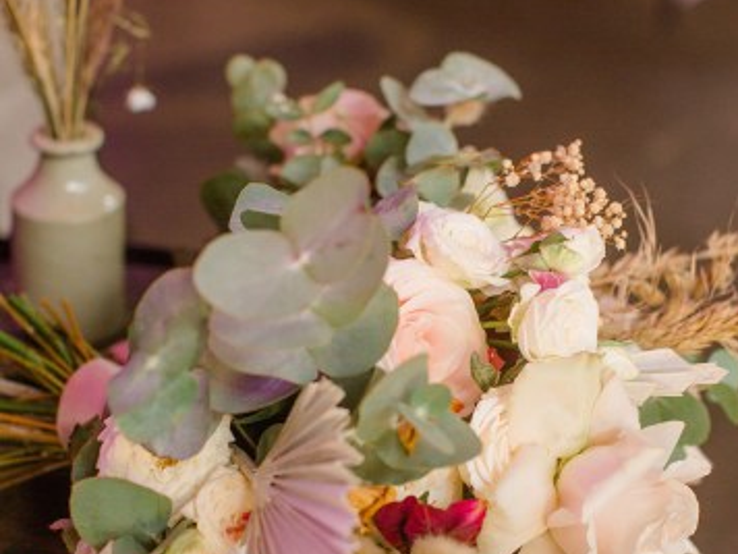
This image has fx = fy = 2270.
What length does the pale green vase seen at (73, 235) have in cm? Digits only.
11.1
open gripper how much for the pale green vase seen at (73, 235) in cm? Digits only.
6.1
Edge to edge, how wide is the green foliage seen at (297, 283) in cm? Digits only.
8.4
The green foliage seen at (297, 283) — depth in cm? Digits only.
82.7
Identify the one closer to the camera: the pale green vase seen at (73, 235) or the white rose seen at (614, 525).
white rose
the depth at the baby's breath sprig seen at (560, 194) in cm? Digits only.
97.6
